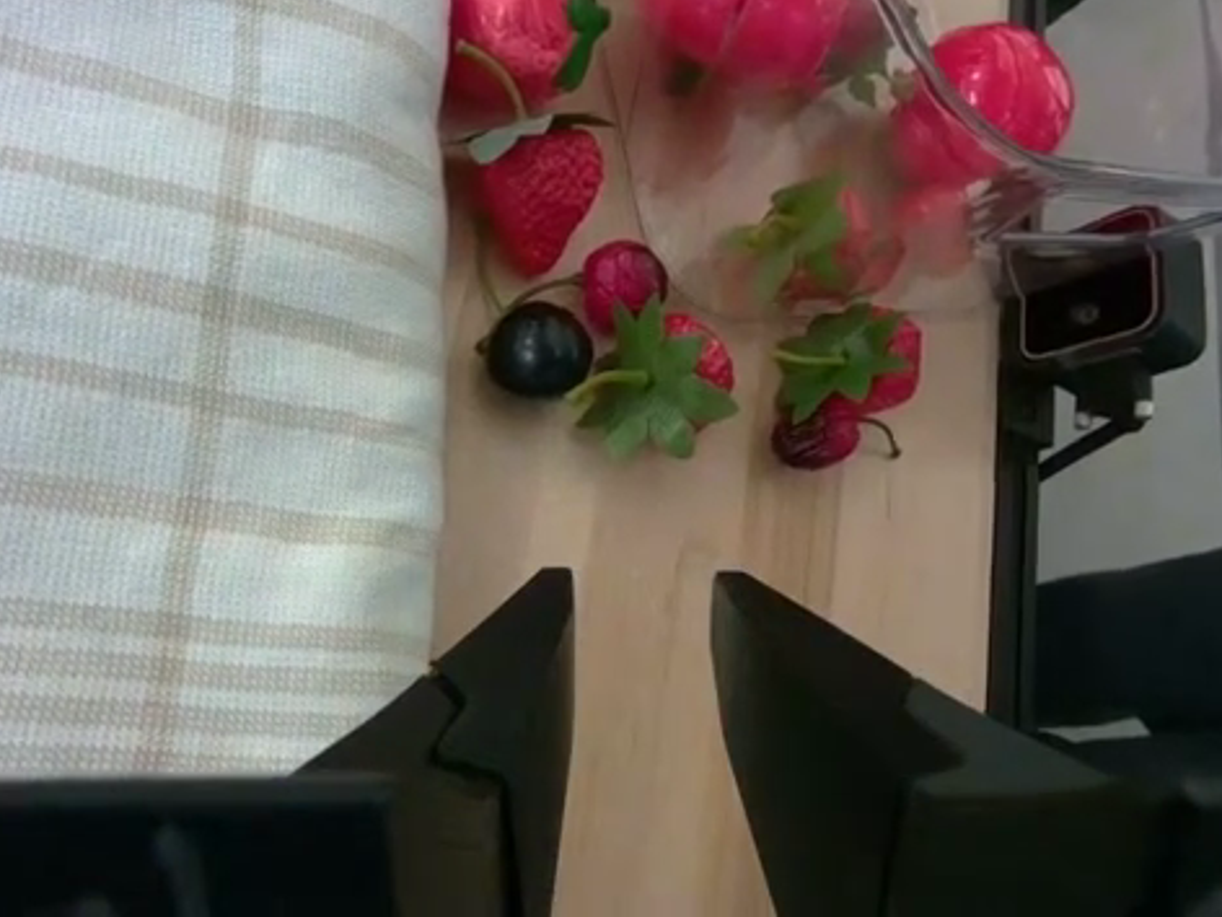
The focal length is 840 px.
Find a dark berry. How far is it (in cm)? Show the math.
Location: (539, 353)
Edges: (503, 388), (574, 317)
Span in the image = sqrt((574 - 503)**2 + (388 - 317)**2) = 100 px
Actual span ~ 2.4 cm
Depth = focal length * actual span / span in the image = 840 * 2.4 / 100 = 20.2 cm
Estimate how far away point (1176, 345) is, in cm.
25.5
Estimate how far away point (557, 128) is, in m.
0.20
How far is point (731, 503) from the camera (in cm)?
23.4
